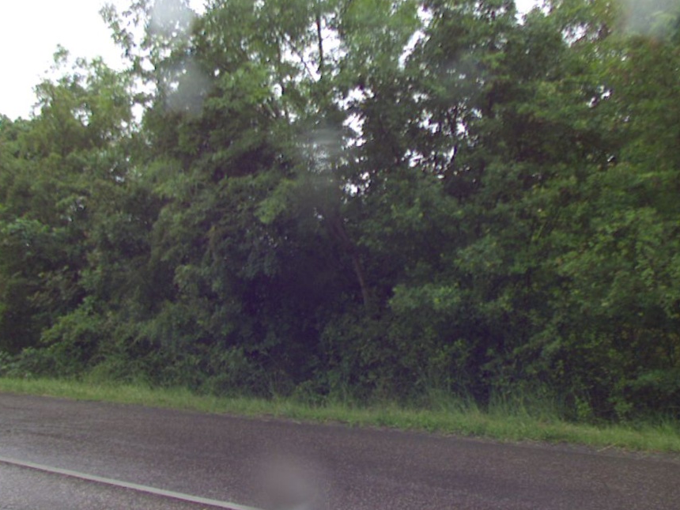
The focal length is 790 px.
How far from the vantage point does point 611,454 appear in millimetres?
8568

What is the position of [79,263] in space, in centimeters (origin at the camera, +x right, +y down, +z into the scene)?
(-619, 18, 1824)

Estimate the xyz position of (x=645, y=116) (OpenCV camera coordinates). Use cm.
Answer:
(374, -164, 1038)

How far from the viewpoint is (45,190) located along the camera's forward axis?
63.0 feet

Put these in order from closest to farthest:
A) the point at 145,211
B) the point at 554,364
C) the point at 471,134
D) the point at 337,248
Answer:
the point at 554,364 → the point at 471,134 → the point at 337,248 → the point at 145,211

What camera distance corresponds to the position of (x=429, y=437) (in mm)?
9717

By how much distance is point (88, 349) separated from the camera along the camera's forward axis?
689 inches

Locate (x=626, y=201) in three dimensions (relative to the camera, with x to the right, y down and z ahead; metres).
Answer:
(3.73, -0.66, 10.94)

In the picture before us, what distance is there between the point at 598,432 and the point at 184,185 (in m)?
6.73

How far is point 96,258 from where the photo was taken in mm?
17094

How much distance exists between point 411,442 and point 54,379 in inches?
411

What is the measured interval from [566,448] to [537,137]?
182 inches

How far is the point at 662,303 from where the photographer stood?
9.84 metres

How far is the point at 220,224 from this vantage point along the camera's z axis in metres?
14.8

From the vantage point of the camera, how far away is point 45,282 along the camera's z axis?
18.0 metres

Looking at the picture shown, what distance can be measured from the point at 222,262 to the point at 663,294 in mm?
7085

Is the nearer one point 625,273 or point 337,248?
point 625,273

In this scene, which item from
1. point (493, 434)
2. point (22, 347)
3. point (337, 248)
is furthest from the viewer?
point (22, 347)

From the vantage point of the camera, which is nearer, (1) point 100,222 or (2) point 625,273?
(2) point 625,273

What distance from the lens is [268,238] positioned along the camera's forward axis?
15.0 meters

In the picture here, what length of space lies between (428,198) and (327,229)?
3022 millimetres

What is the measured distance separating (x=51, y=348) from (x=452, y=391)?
11.9 meters
